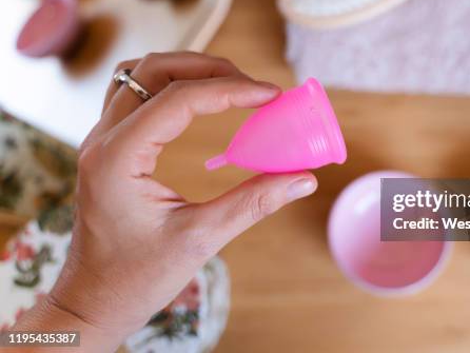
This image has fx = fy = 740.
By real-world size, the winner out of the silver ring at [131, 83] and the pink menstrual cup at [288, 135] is the pink menstrual cup.
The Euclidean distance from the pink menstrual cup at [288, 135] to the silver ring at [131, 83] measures 9 centimeters.
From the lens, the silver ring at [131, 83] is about 35 centimeters away.
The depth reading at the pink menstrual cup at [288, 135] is 32 centimeters.
